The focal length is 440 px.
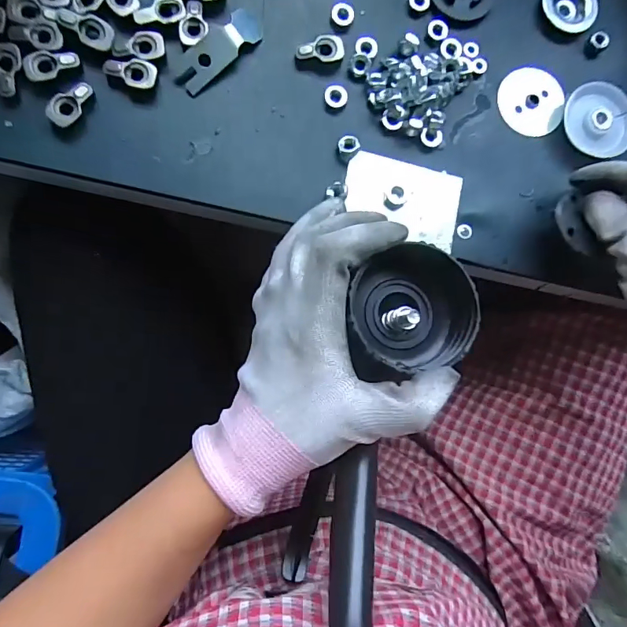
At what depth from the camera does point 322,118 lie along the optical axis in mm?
277

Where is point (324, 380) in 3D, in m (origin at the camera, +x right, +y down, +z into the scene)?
(0.005, 0.032, 0.210)

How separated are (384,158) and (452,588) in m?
0.294

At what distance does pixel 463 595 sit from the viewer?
30.5 centimetres

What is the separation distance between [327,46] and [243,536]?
330mm

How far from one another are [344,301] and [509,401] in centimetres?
23.0

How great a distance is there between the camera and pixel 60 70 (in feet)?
0.807

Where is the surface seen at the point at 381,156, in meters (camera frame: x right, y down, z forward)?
(0.044, -0.101, 0.282)

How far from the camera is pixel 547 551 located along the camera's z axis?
0.349 m

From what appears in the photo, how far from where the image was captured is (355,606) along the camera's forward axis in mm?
182

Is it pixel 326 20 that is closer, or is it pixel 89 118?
pixel 89 118

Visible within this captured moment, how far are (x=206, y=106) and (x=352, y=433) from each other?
8.27 inches

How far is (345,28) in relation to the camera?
28.1 centimetres

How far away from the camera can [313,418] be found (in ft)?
0.687

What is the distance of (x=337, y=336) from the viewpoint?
209mm

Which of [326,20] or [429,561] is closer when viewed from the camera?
[326,20]

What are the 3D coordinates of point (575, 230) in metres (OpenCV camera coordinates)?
(0.154, -0.049, 0.263)

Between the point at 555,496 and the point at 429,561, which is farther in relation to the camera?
the point at 555,496

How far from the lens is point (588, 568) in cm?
38.1

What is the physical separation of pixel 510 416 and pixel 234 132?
0.996 feet

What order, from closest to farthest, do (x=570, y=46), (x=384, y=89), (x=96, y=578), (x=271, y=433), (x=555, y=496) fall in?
1. (x=271, y=433)
2. (x=96, y=578)
3. (x=384, y=89)
4. (x=570, y=46)
5. (x=555, y=496)

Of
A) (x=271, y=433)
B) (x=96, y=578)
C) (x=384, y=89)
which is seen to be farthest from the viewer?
(x=384, y=89)
